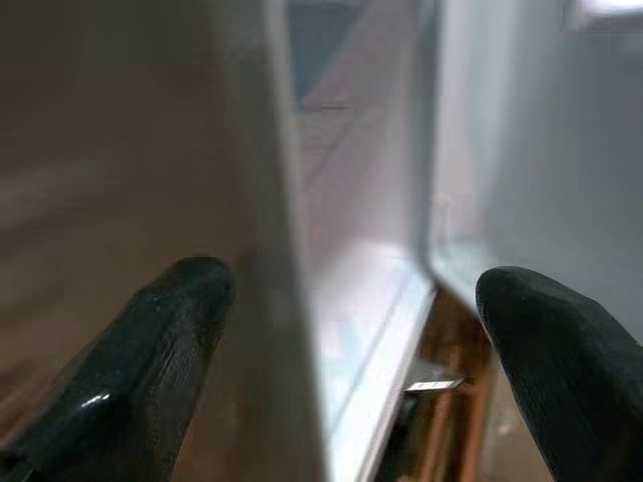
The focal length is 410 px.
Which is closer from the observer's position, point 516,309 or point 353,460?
point 516,309

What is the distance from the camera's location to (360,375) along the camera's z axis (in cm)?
36.0

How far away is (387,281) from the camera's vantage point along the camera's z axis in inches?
17.47

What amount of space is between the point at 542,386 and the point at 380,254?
0.40m

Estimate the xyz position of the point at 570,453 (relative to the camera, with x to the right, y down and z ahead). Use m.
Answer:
(0.041, 0.035, 0.068)

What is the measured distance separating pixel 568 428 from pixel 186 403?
66mm

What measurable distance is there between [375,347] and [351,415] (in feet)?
0.24

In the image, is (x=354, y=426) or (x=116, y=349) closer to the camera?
(x=116, y=349)

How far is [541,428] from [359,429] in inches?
10.57

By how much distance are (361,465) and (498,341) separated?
0.25m

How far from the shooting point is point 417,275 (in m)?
0.45

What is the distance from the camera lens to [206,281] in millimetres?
86

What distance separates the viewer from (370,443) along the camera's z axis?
0.31m

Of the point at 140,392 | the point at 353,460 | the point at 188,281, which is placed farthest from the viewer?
the point at 353,460

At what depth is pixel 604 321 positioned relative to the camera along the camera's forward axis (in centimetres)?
6.8

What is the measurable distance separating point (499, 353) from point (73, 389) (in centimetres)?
8.2

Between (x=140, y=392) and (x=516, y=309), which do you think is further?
(x=516, y=309)

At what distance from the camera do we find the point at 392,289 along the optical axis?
435 mm

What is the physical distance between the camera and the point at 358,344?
0.39 m

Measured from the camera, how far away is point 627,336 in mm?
65

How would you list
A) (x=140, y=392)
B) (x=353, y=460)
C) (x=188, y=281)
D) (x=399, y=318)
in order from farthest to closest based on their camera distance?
(x=399, y=318), (x=353, y=460), (x=188, y=281), (x=140, y=392)

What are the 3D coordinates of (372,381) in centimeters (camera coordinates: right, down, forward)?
(4.1, 12.1, 35.5)

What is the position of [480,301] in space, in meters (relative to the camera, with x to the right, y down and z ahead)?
(0.038, 0.015, 0.100)
